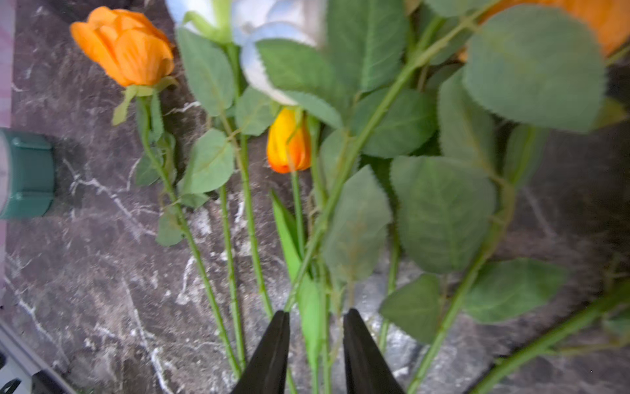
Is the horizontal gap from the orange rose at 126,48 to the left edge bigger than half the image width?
no
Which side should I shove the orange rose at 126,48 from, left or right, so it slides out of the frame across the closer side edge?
right
